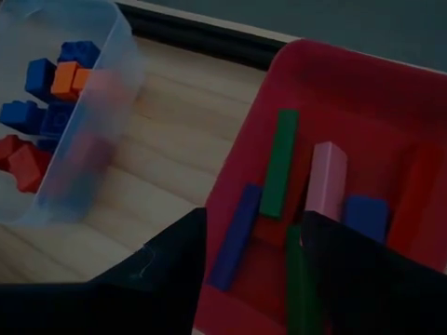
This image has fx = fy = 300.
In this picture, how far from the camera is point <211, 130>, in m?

Roughly 0.263 m from the viewpoint.

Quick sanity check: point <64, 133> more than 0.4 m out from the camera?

no

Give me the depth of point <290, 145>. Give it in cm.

About 20.2 cm.

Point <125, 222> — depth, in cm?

Close to 25.8 cm.

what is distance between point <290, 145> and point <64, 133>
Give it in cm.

~15.7 cm

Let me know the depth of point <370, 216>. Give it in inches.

About 7.4 in from the camera.

